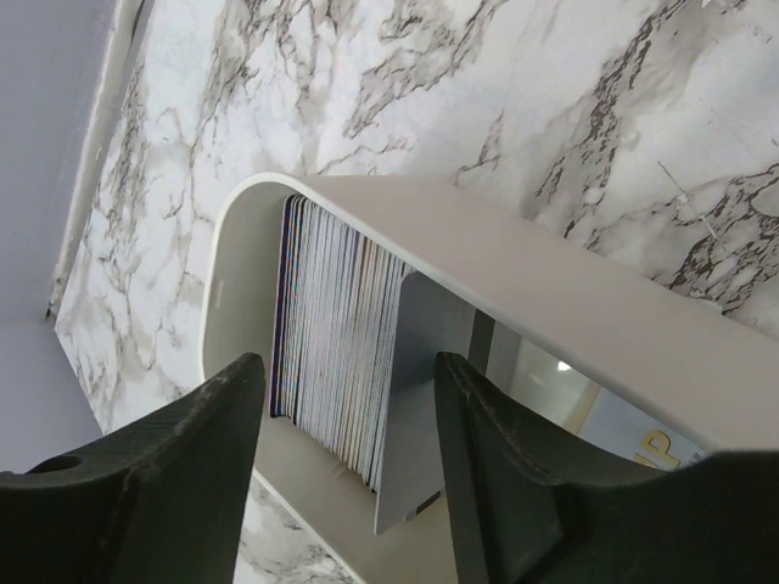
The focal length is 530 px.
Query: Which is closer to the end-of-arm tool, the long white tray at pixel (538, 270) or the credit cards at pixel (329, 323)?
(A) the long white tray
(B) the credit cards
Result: (B)
